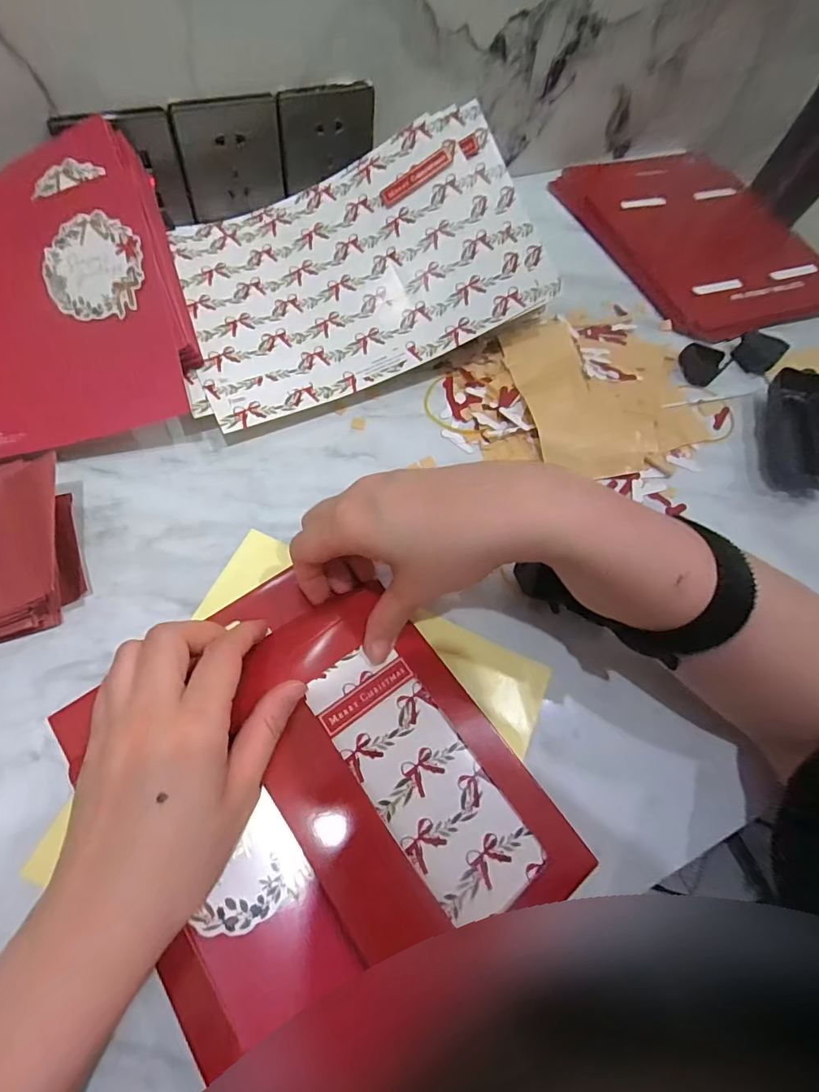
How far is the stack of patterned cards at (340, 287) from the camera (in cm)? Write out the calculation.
Opposite edges: (188, 388), (534, 226)
Actual size ~ 29.4 cm
Apparent size = sqrt((534 - 188)**2 + (388 - 226)**2) = 382 px
Focal length ~ 470 px
Depth = focal length * actual size / apparent size = 470 * 29.4 / 382 = 36.2 cm
